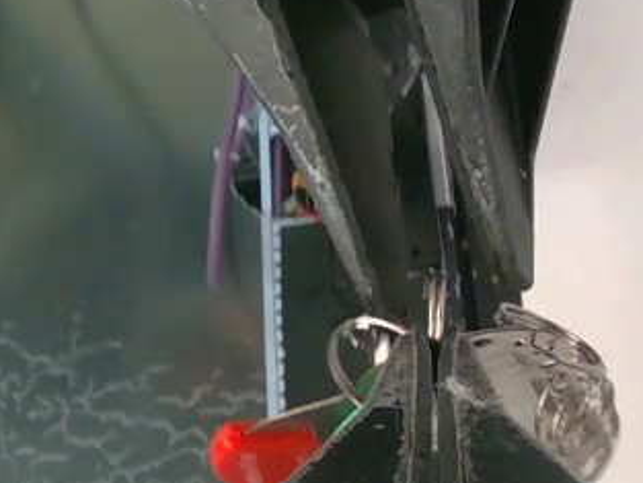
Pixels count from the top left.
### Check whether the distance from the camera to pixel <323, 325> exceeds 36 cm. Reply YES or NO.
YES

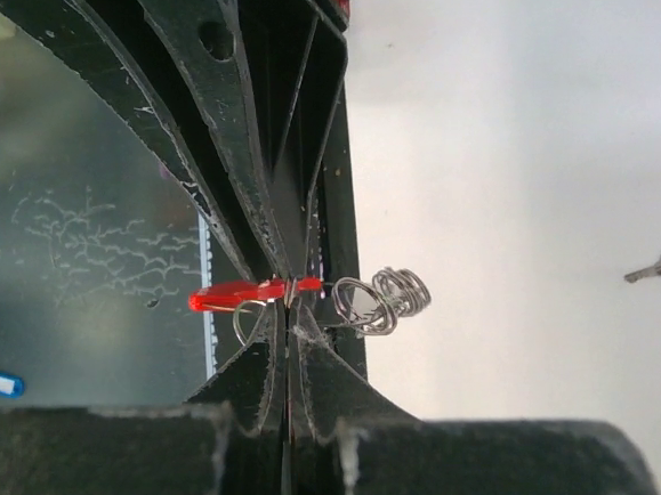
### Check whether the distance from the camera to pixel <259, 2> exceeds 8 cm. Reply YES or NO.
YES

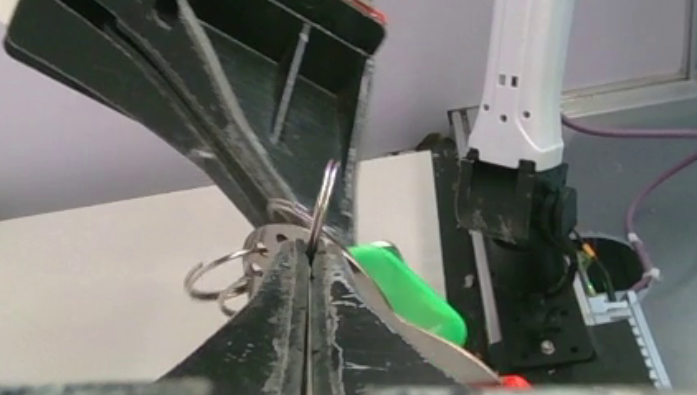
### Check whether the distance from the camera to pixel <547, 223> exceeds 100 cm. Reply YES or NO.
NO

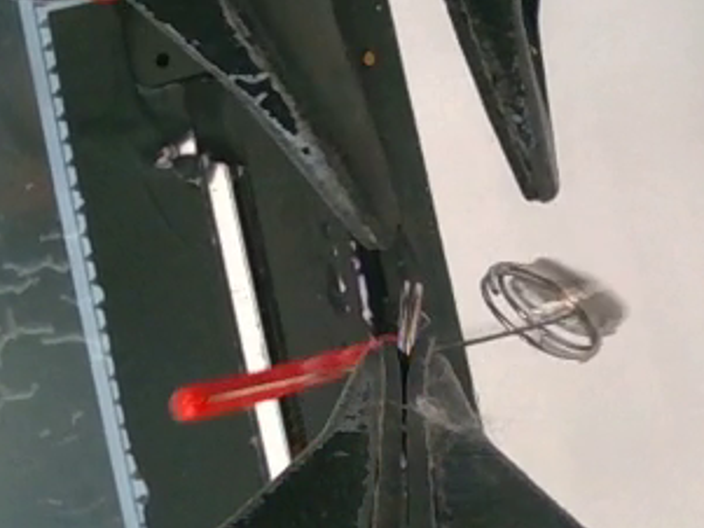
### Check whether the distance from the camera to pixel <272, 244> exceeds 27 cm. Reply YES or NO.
YES

